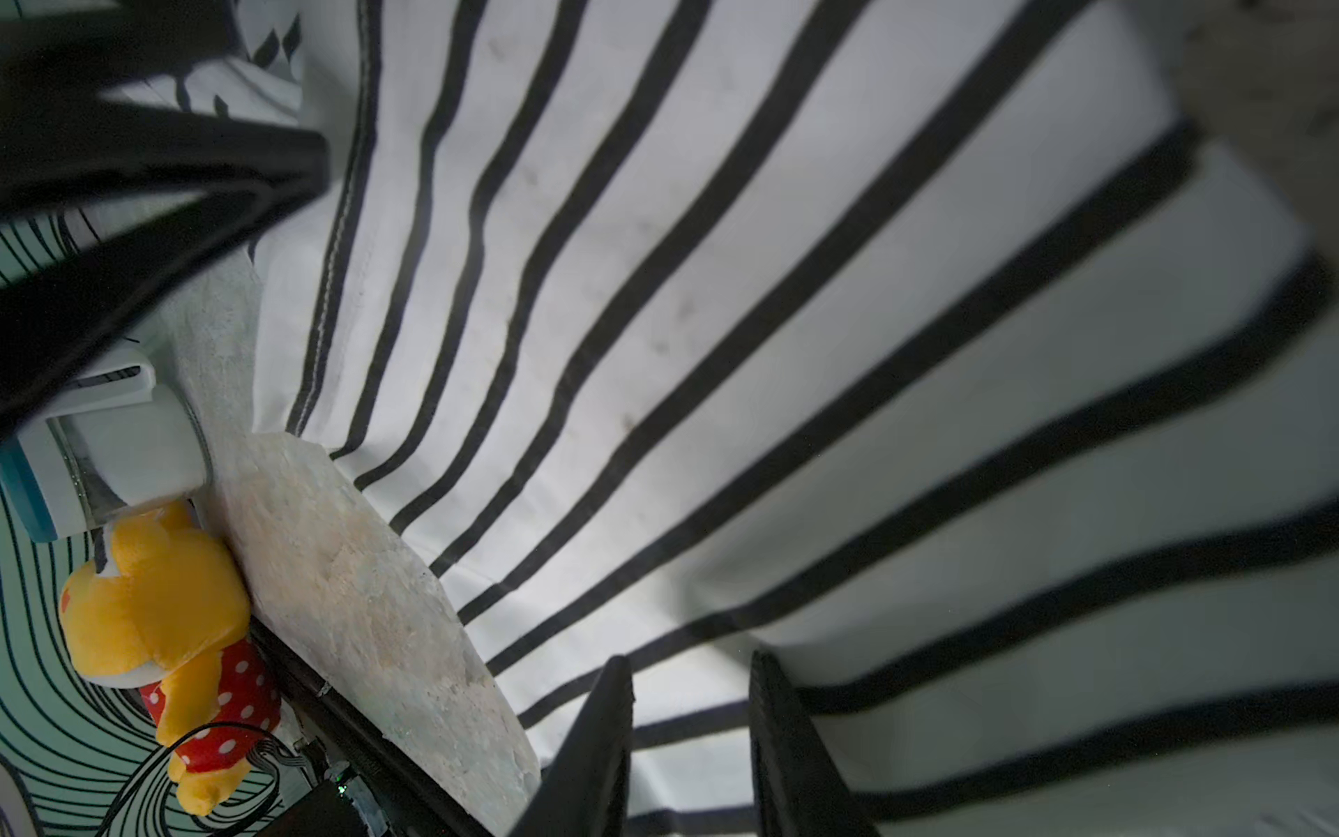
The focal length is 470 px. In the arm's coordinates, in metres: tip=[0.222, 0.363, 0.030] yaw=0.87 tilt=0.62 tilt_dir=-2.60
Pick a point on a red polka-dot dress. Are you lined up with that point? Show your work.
Red polka-dot dress: at (243, 695)
Going straight down, the gripper lands at: (721, 630)
Gap right in the image ≈ -0.391 m
Gap up in the image ≈ -0.213 m
Image right, in the arm's axes = (cos(yaw), sin(yaw)) = (cos(0.87), sin(0.87)) = (0.645, 0.764)
Image up, in the arm's axes = (-sin(yaw), cos(yaw)) = (-0.764, 0.645)
Move = gap right * image right + gap up * image up = -0.391 * (0.645, 0.764) + (-0.213) * (-0.764, 0.645) = (-0.089, -0.436) m
New position = tip + move = (0.222, 0.363) + (-0.089, -0.436) = (0.133, -0.073) m
Length of the move = sqrt((-0.089)^2 + (-0.436)^2) = 0.445 m
Lined up (within 0.02 m)? 0.445 >= 0.02, so no
